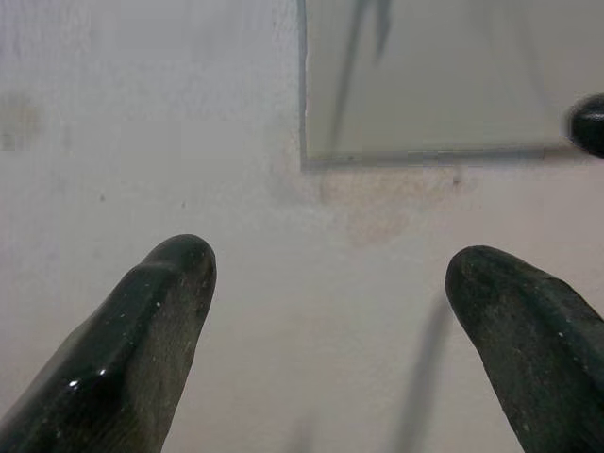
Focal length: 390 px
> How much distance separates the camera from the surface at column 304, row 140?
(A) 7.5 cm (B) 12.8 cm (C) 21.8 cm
C
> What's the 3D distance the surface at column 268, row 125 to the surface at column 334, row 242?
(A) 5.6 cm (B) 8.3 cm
B
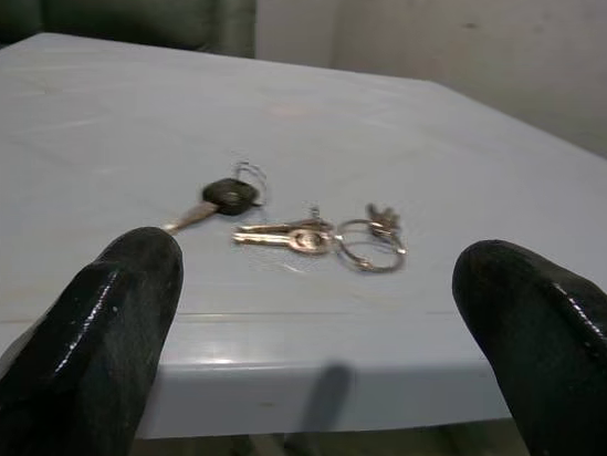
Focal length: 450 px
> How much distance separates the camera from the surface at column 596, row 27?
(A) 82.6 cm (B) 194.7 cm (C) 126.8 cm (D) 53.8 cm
A
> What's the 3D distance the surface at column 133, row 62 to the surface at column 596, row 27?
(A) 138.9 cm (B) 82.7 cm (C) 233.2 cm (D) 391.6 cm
B
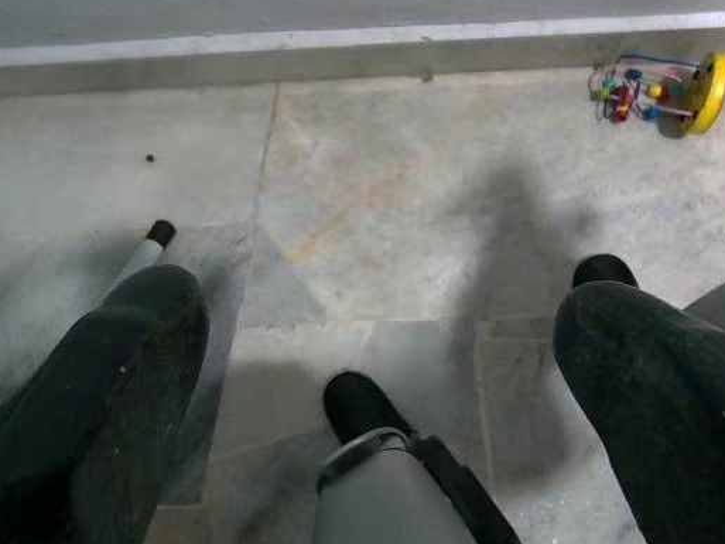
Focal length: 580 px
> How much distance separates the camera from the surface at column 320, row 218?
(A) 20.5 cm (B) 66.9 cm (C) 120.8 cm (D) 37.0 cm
B
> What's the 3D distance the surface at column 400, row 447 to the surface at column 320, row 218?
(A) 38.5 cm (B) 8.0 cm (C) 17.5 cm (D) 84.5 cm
A
